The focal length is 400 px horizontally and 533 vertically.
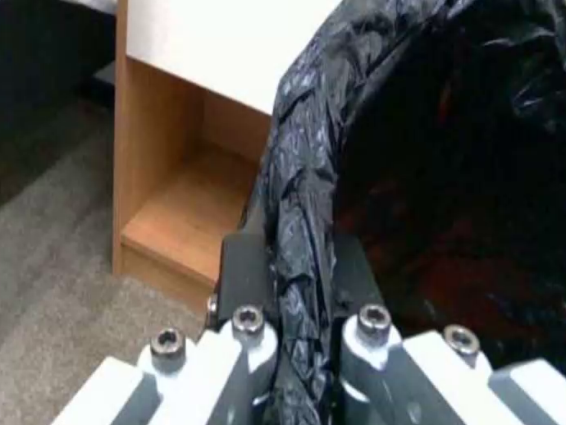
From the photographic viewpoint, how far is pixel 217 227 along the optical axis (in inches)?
25.45

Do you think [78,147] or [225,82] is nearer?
[225,82]

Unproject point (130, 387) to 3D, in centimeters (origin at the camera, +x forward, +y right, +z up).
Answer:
(7.8, -3.1, -2.7)

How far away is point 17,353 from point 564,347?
55.5cm

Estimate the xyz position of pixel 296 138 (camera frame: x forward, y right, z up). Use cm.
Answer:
(11.9, 0.4, 1.6)

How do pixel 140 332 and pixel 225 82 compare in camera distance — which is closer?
pixel 225 82

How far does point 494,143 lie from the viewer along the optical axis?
189 mm

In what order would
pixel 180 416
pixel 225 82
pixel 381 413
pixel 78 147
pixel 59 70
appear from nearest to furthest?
pixel 180 416 → pixel 381 413 → pixel 225 82 → pixel 59 70 → pixel 78 147

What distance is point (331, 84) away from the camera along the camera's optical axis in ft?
0.412

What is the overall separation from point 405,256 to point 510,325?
5.6 centimetres

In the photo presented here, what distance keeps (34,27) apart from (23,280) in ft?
0.900

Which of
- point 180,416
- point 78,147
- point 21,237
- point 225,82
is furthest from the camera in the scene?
point 78,147

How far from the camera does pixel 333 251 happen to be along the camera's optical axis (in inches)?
4.31

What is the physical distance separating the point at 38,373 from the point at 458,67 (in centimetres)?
51.8

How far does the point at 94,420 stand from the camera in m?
0.070

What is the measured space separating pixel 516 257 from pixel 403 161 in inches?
2.69

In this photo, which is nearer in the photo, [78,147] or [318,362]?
[318,362]

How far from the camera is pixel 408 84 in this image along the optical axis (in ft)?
0.540

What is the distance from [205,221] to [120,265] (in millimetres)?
144

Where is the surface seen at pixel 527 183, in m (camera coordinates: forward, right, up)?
(0.192, 0.111, 0.010)

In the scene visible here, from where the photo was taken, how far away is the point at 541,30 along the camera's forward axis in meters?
0.162

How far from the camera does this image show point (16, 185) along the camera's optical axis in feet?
2.215

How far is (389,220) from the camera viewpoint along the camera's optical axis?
0.680 ft
